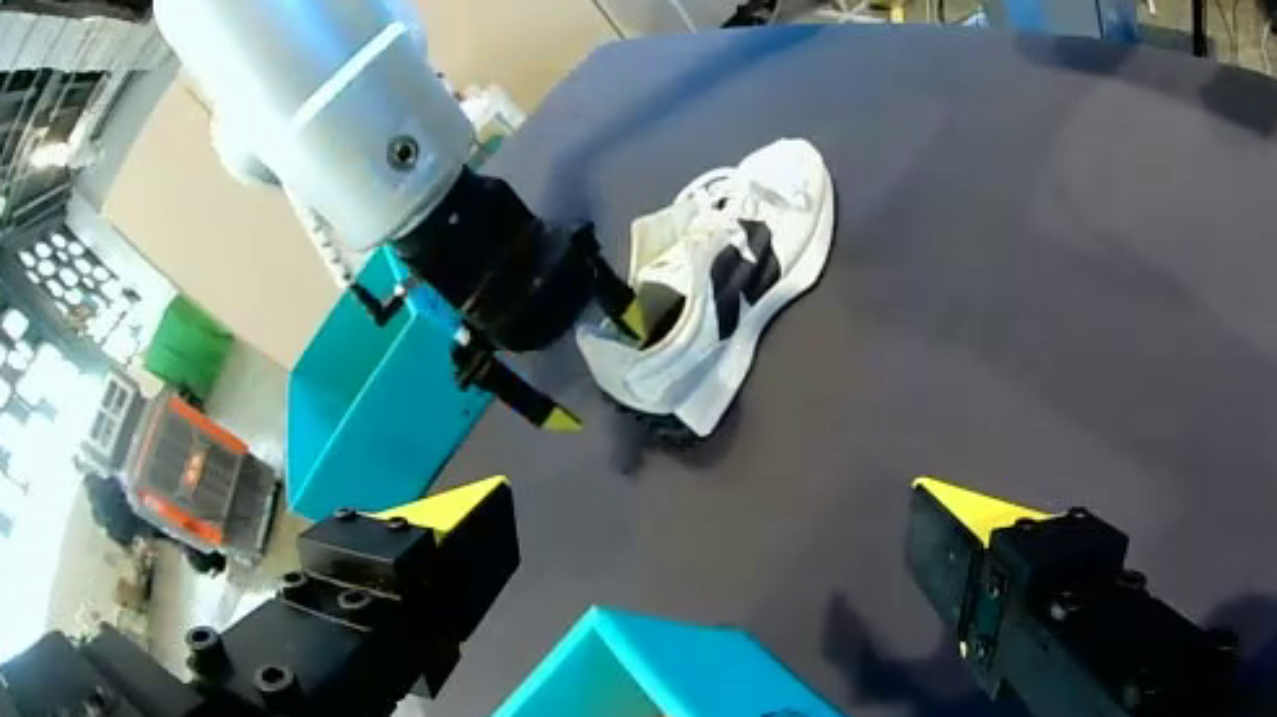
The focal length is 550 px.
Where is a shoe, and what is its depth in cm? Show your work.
Pixel: (715, 261)
Edges: (638, 220), (774, 315)
Span in pixels = √((774 − 638)² + (315 − 220)²) = 166 px
Real span ≈ 13.2 cm
Distance from the camera = focal length × real span ÷ span in pixels = 550 × 13.2 ÷ 166 = 43.7 cm
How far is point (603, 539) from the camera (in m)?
0.409
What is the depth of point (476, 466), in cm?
54.4
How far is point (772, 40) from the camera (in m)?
0.779
